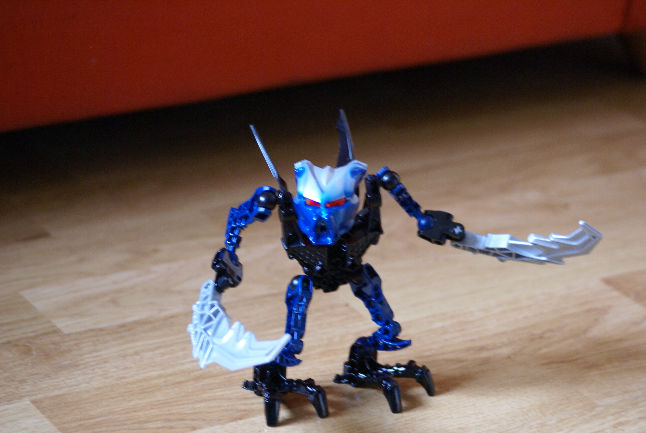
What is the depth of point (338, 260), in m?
0.954
